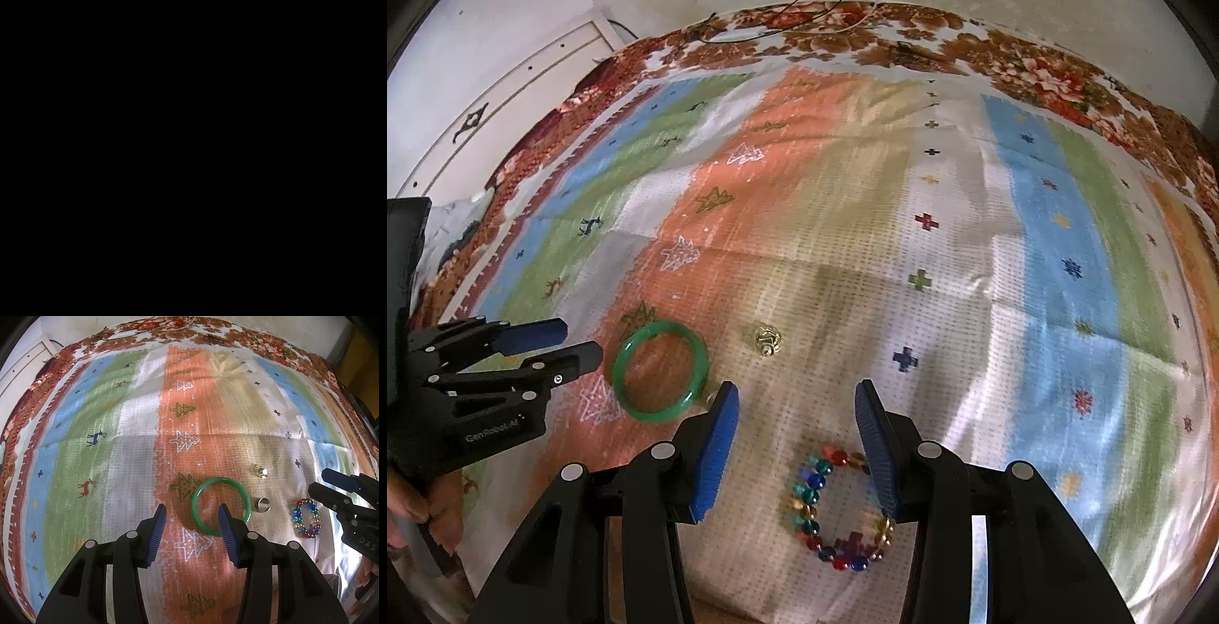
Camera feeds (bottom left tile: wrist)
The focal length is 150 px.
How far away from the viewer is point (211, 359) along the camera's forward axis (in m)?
0.321

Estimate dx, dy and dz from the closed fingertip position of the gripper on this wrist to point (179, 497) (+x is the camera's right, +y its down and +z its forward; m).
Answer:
(-0.014, -0.005, 0.039)

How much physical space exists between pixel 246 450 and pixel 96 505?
0.722 feet

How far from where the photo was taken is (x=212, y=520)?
0.162 m

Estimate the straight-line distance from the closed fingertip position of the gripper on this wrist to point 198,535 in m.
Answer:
0.043

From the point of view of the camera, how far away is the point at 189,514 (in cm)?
16.3

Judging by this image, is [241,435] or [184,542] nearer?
[184,542]

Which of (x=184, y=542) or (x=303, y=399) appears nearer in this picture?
(x=184, y=542)

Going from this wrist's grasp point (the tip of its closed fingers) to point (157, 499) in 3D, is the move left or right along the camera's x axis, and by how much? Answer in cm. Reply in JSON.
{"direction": "left", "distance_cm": 4.0}

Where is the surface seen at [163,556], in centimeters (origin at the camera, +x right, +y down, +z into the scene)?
(-3.1, 9.0, 13.7)

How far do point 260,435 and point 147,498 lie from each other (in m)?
0.198

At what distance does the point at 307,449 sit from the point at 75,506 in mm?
403

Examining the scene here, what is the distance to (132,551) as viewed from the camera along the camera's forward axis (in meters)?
0.065

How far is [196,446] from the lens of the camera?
0.201 metres

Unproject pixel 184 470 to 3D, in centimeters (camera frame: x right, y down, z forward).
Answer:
(-0.9, -0.3, 18.5)

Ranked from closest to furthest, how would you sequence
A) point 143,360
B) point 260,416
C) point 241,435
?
point 241,435 → point 260,416 → point 143,360

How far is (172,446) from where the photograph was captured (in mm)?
198

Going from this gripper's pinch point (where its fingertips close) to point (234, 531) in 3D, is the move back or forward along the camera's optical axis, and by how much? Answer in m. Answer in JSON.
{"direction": "back", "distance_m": 0.049}

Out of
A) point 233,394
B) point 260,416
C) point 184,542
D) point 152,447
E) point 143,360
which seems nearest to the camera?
point 184,542

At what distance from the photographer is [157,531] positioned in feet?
0.300

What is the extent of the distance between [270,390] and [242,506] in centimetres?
30.4

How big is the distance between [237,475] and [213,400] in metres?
0.149

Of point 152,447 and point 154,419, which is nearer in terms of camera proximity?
point 152,447

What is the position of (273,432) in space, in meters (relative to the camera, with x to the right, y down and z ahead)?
(0.144, -0.071, 0.223)

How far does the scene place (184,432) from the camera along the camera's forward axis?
21.0 cm

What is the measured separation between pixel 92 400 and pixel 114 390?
5.3 cm

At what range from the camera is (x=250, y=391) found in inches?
10.61
